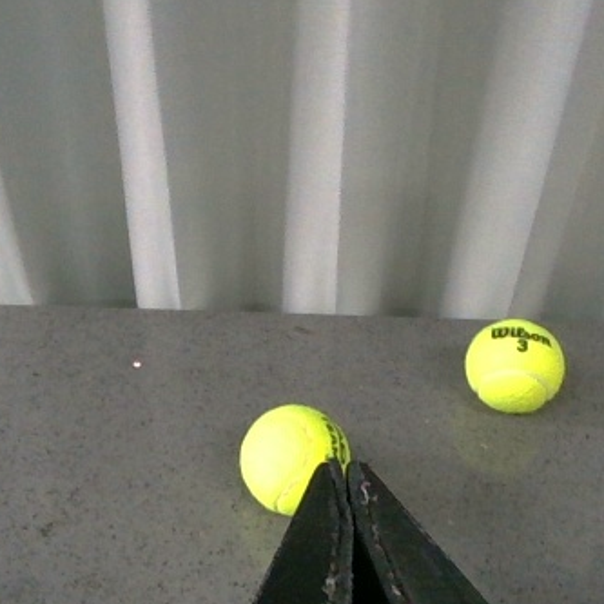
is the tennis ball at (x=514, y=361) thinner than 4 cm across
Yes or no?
no
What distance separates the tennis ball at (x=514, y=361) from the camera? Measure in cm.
50.3
